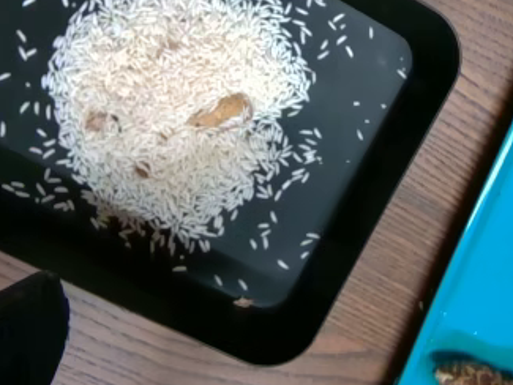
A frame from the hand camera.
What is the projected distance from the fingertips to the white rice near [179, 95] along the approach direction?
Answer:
Around 158 mm forward.
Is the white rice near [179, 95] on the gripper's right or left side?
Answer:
Left.
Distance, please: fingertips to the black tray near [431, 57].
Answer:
The gap is 182 mm.
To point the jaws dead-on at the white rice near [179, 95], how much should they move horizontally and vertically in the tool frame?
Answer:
It's 65 mm left and 27 mm down in the gripper's frame.
